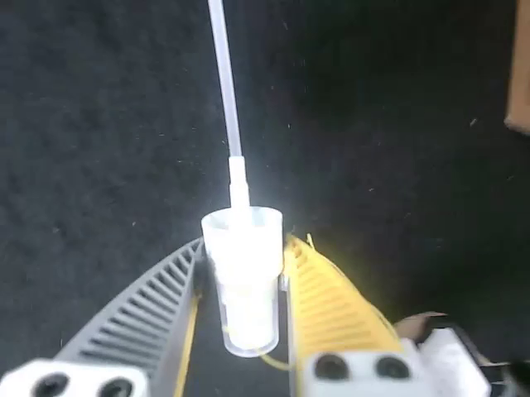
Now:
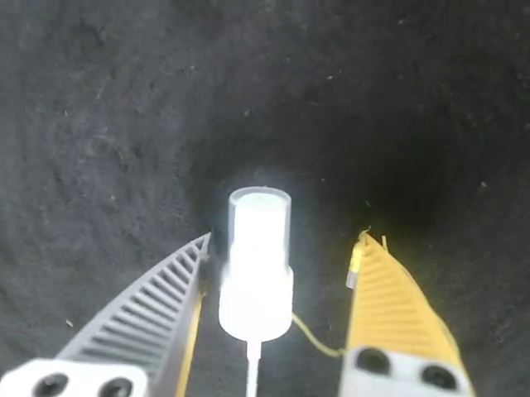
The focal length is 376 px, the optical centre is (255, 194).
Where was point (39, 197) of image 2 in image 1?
[37, 158]
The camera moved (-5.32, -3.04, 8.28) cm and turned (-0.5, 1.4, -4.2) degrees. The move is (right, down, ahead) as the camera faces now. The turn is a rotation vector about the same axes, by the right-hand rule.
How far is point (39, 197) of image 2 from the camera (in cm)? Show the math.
In image 1: (37, 158)
Lens distortion: small
Without the rotation = (37, 158) rotated by (0.5, -1.4, 4.2) degrees = (28, 138)
Shift in y = 138 - 197 = -59 px
Pixels from centre = 138 - 194 = -56 px
Depth = (focal length * move down - pixels from centre * move ahead) / shift = (376 * (-3.04) - (-56) * 8.28) / (-59) = (-1143.04 - (-463.68)) / (-59) = -679.36 / (-59) = 11.5 cm
